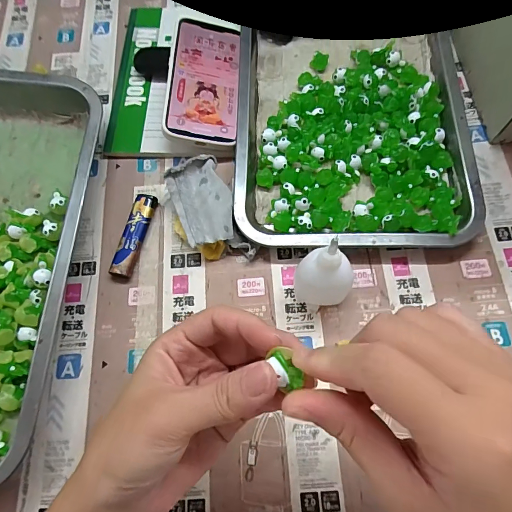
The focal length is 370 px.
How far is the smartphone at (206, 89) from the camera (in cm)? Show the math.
Edge pixels: (210, 20), (197, 142)
Physical size across the view ≈ 12.4 cm
Size in the image = √((210 - 197)² + (142 - 20)²) = 123 px
Depth = focal length × physical size / size in the image = 370 × 12.4 / 123 = 37.3 cm
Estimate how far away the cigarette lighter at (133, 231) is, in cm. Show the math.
Edge pixels: (149, 194), (118, 277)
Physical size across the view ≈ 8.0 cm
Size in the image = √((149 - 118)² + (277 - 194)²) = 89 px
Depth = focal length × physical size / size in the image = 370 × 8.0 / 89 = 33.3 cm
